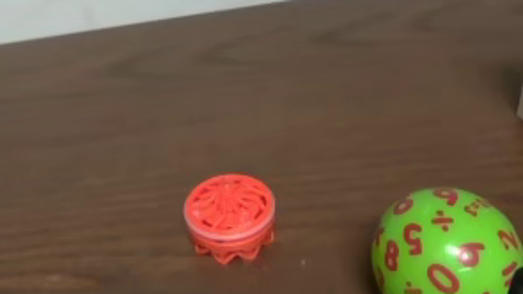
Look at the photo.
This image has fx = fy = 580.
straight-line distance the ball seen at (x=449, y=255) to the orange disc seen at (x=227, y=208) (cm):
12.5
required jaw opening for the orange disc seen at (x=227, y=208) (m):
0.049
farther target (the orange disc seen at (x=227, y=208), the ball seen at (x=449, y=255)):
orange disc
